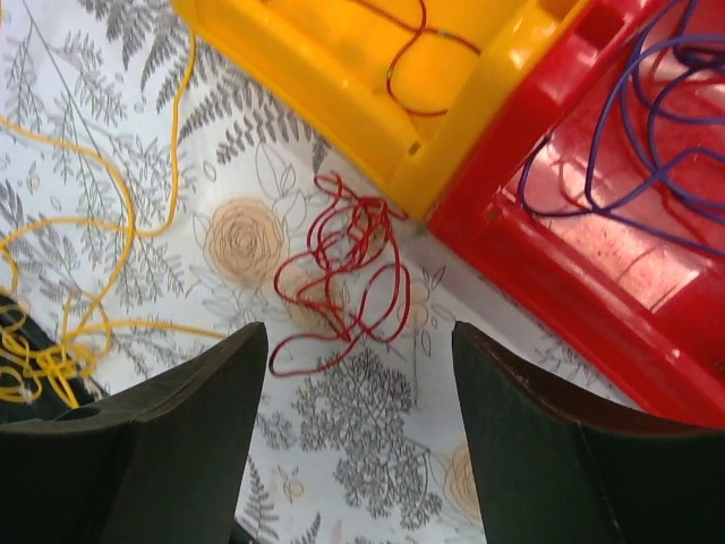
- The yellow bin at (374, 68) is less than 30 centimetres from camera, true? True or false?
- True.
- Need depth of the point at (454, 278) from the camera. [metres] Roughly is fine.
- 0.18 metres.
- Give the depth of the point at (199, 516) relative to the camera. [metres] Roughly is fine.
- 0.09 metres.
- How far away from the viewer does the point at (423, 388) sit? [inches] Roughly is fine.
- 7 inches.
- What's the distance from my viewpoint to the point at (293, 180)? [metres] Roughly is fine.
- 0.19 metres.
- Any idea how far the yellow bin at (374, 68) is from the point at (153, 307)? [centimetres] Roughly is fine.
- 15 centimetres.
